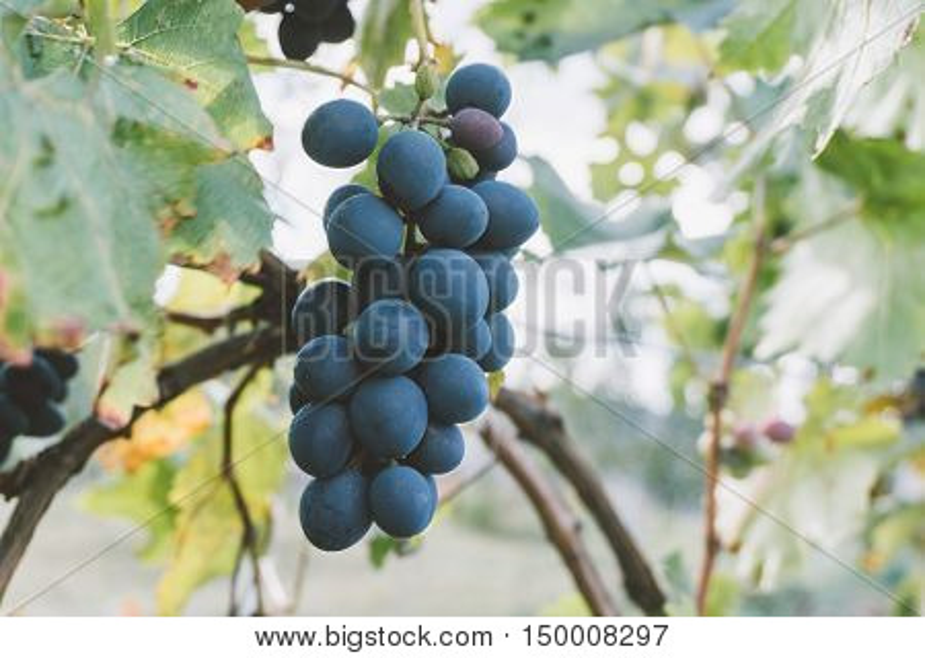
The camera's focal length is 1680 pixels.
[INFO] distance the grape bunch at pixel 405,307 to the vine stem at pixel 722,395: 11 inches.
[INFO] depth of the blue grape at pixel 449,288: 18 inches.
[INFO] the vine stem at pixel 722,395 z-depth: 28 inches.
[INFO] farther from viewpoint the vine leaf at pixel 593,216 vs the grape bunch at pixel 405,307: The vine leaf.
[INFO] more remote of the spot at 812,107 and the spot at 556,517: The spot at 556,517.
